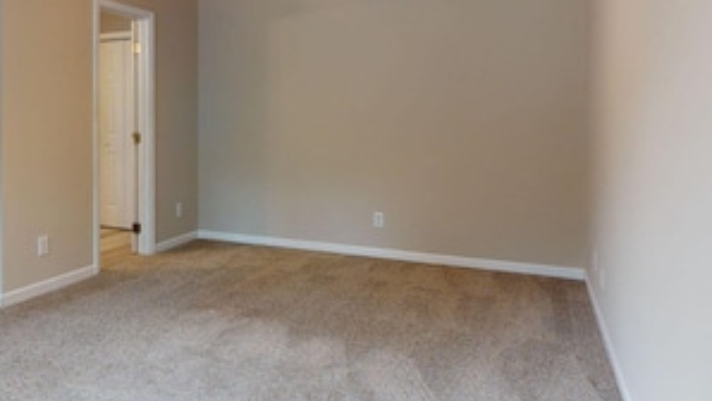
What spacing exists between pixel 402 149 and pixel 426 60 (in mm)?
731

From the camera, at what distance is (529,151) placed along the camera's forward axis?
14.8 feet

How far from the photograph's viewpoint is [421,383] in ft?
9.00

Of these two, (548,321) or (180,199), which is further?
(180,199)

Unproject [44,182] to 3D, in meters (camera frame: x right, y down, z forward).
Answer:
(-2.04, -0.11, 3.51)

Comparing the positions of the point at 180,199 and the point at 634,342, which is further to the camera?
the point at 180,199

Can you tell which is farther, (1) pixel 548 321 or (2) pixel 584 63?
(2) pixel 584 63

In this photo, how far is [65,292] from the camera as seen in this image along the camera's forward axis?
3638 mm

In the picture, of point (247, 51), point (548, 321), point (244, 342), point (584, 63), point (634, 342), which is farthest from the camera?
point (247, 51)

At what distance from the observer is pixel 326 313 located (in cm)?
356

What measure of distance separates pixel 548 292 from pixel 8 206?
11.4ft

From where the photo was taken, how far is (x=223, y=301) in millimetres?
3669

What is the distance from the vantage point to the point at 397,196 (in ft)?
16.0

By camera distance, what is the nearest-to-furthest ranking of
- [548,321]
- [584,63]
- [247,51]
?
1. [548,321]
2. [584,63]
3. [247,51]

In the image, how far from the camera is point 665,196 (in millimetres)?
1837

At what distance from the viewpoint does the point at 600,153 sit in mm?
3352

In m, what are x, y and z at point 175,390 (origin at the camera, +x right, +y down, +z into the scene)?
(-0.78, 0.79, 2.49)

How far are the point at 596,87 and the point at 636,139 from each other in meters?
1.43

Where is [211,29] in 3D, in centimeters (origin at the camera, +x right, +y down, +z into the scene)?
(-137, -160, 513)

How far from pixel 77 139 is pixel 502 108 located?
122 inches

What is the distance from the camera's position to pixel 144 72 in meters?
4.56

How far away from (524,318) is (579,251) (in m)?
1.12

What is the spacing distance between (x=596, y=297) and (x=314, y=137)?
7.89ft
